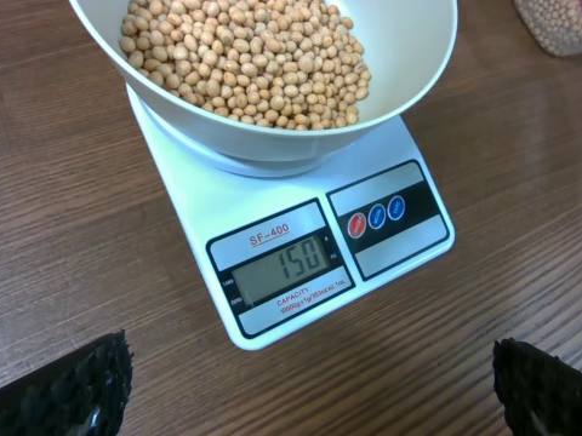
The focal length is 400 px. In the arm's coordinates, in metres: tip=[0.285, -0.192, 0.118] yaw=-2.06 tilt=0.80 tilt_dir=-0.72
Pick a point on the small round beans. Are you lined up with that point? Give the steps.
Small round beans: at (241, 55)
Going straight down, the gripper lands at: (265, 352)
Error right in the picture ≈ -0.025 m
Error up in the picture ≈ 0.139 m
Picture right, in the arm's axes = (cos(yaw), sin(yaw)) = (cos(-2.06), sin(-2.06)) = (-0.470, -0.883)
Picture up, in the arm's axes = (-sin(yaw), cos(yaw)) = (0.883, -0.470)
Move = error right × picture right + error up × picture up = -0.025 × (-0.470, -0.883) + 0.139 × (0.883, -0.470) = (0.134, -0.043) m
New position = tip + move = (0.285, -0.192) + (0.134, -0.043) = (0.419, -0.235) m
Distance to move = √(0.134² + (-0.043)²) = 0.141 m
Lined up (within 0.02 m)? 0.141 ≥ 0.02, so no
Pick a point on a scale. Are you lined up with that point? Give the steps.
Scale: at (212, 199)
Going straight down, the gripper lands at: (265, 352)
Error right in the picture ≈ -0.035 m
Error up in the picture ≈ 0.078 m
Picture right, in the arm's axes = (cos(yaw), sin(yaw)) = (cos(-2.06), sin(-2.06)) = (-0.470, -0.883)
Picture up, in the arm's axes = (-sin(yaw), cos(yaw)) = (0.883, -0.470)
Move = error right × picture right + error up × picture up = -0.035 × (-0.470, -0.883) + 0.078 × (0.883, -0.470) = (0.085, -0.006) m
New position = tip + move = (0.285, -0.192) + (0.085, -0.006) = (0.370, -0.198) m
Distance to move = √(0.085² + (-0.006)²) = 0.085 m
Lined up (within 0.02 m)? 0.085 ≥ 0.02, so no
